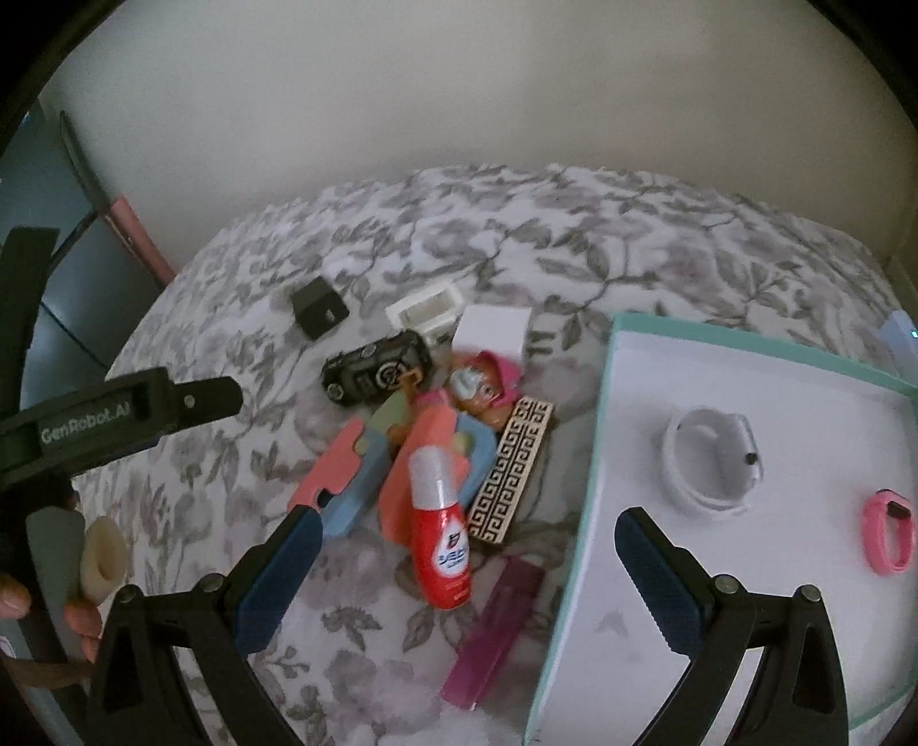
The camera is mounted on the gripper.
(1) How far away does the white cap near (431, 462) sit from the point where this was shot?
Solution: 138 mm
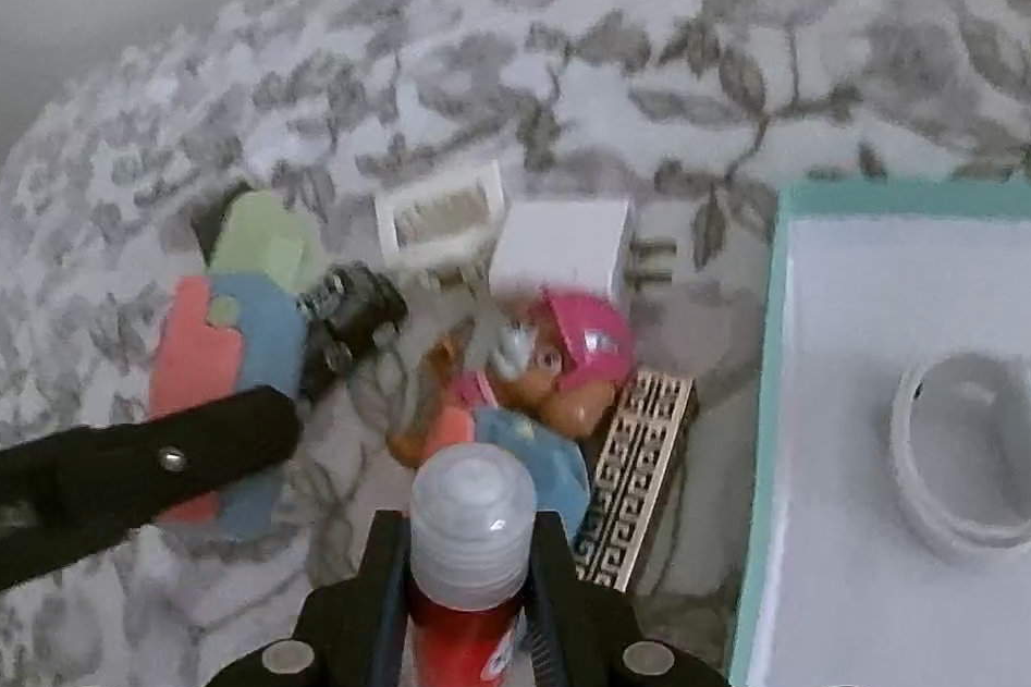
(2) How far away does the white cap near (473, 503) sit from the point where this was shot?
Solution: 95 mm
